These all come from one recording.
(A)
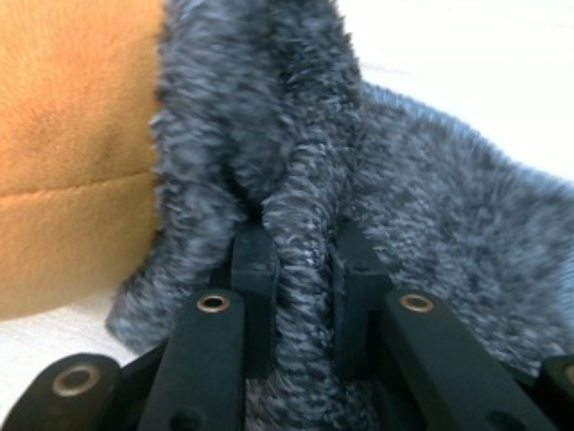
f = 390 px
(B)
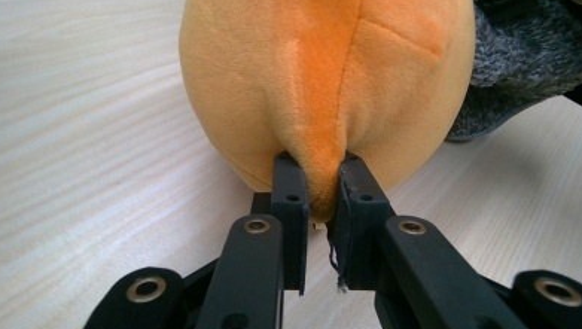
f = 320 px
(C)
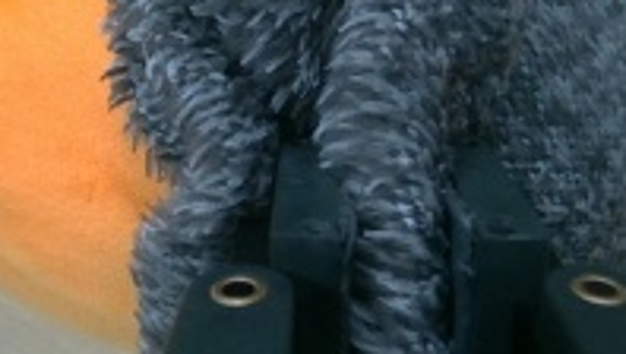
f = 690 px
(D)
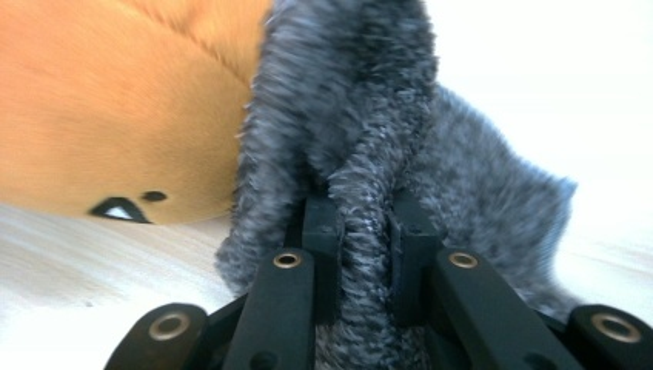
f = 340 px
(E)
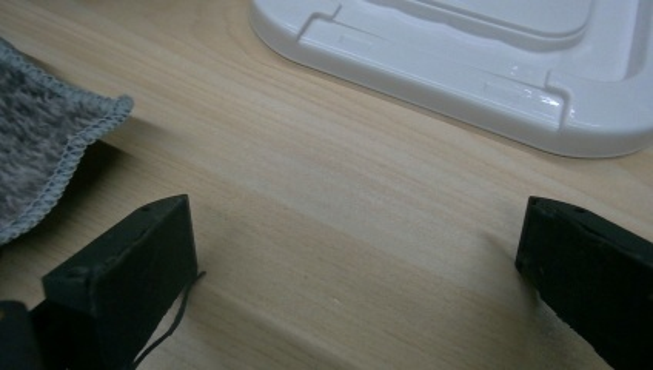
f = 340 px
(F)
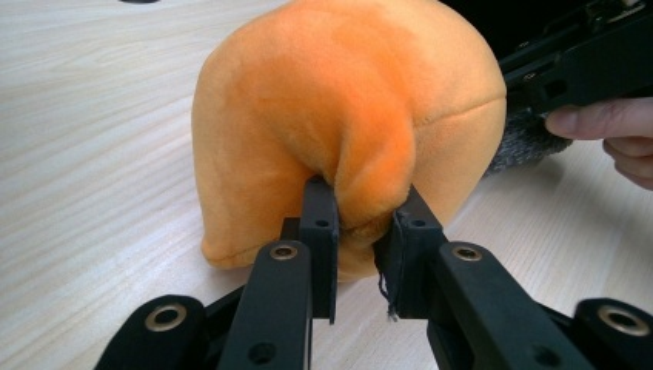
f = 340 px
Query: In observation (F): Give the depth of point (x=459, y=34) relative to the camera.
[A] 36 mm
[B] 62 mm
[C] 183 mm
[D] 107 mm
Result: [D]
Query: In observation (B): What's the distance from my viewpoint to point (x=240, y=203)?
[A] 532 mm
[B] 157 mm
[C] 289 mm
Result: [B]
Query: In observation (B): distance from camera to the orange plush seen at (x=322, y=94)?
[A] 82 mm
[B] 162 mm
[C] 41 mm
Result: [A]
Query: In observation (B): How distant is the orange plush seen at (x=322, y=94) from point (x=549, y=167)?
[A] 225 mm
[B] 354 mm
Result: [A]
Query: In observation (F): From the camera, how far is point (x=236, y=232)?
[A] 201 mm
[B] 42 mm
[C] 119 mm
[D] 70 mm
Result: [C]
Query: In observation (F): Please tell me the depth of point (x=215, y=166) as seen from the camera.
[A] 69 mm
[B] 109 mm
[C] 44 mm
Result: [B]
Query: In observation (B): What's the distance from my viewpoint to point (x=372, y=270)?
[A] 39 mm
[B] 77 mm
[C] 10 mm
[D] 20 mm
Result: [B]
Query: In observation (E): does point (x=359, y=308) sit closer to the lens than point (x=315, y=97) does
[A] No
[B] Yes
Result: [B]
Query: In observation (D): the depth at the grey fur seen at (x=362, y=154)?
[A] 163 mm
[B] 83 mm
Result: [B]
